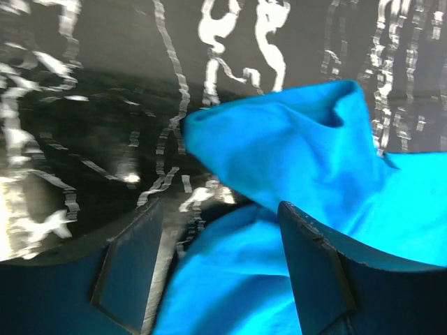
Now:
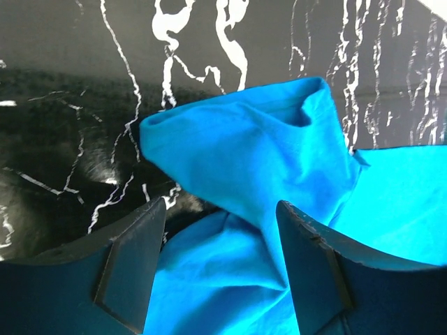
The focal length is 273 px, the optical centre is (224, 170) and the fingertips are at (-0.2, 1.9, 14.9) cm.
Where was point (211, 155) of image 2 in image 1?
[247, 151]
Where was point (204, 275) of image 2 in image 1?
[235, 262]
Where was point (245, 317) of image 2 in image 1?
[270, 306]
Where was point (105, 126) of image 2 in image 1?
[154, 121]
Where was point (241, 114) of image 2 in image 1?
[277, 113]
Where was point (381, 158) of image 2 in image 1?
[412, 163]
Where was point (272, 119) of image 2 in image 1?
[306, 119]
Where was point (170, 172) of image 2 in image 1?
[210, 165]
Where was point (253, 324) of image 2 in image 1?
[277, 314]
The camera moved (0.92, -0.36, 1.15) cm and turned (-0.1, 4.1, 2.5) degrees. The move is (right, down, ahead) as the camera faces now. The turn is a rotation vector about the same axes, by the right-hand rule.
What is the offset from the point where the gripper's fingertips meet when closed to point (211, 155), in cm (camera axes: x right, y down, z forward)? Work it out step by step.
Same point in image 1: (247, 151)
Lens distortion: small
With the camera's turn undone = (247, 151) rotated by (0.1, -4.1, -2.5) degrees = (227, 150)
Disparity in x = 227 - 211 = 16 px
Pixels from centre = 227 - 224 = 3 px
Depth = (focal length × move right - pixels from centre × move ahead) / disparity = (273 × 0.92 - 3 × 1.15) / 16 = (251.16 - 3.45) / 16 = 247.71 / 16 = 15.5 cm
Right of the camera = (x - centre x) × depth / focal length = (211 - 224) × 15.5 / 273 = -0.7 cm
Down from the camera = (y - centre y) × depth / focal length = (155 - 170) × 15.5 / 273 = -0.9 cm
Offset = (right, down, depth) - fingertips = (-0.7, -0.9, 15.5) - (-0.2, 1.9, 14.9) = (-0.5, -2.8, 0.6) cm
Between the fingers? no
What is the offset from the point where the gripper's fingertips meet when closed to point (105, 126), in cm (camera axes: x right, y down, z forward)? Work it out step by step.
Same point in image 1: (154, 121)
Lens distortion: small
With the camera's turn undone = (154, 121) rotated by (0.1, -4.1, -2.5) degrees = (131, 123)
Disparity in x = 131 - 105 = 26 px
Pixels from centre = 131 - 224 = -93 px
Depth = (focal length × move right - pixels from centre × move ahead) / disparity = (273 × 0.92 - (-93) × 1.15) / 26 = (251.16 - (-106.95)) / 26 = 358.11 / 26 = 13.8 cm
Right of the camera = (x - centre x) × depth / focal length = (105 - 224) × 13.8 / 273 = -6.0 cm
Down from the camera = (y - centre y) × depth / focal length = (126 - 170) × 13.8 / 273 = -2.2 cm
Offset = (right, down, depth) - fingertips = (-6.0, -2.2, 13.8) - (-0.2, 1.9, 14.9) = (-5.8, -4.1, -1.1) cm
Between the fingers? no
